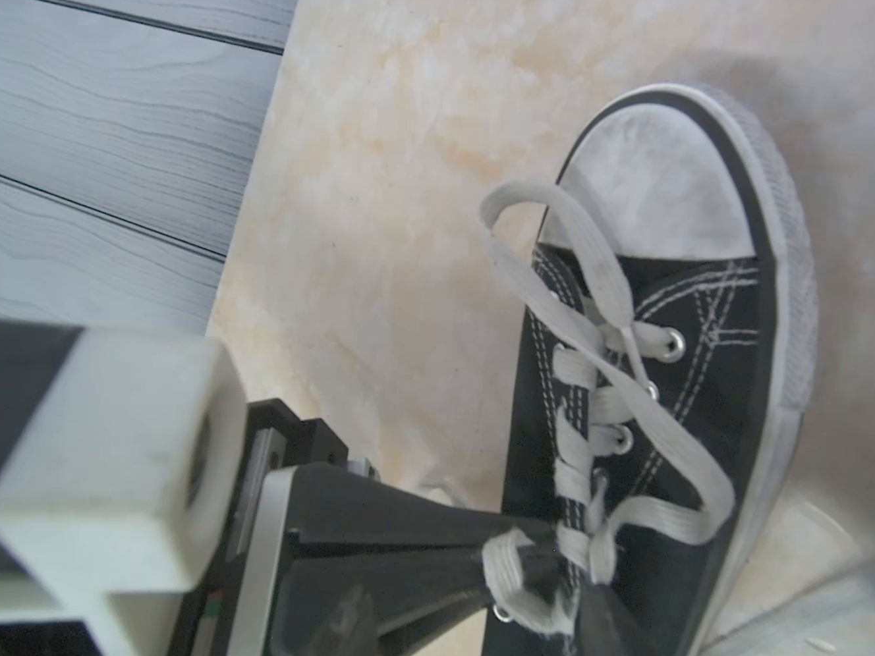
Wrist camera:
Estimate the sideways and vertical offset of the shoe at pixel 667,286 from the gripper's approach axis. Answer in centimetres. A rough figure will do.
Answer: Right: 5 cm, then up: 4 cm.
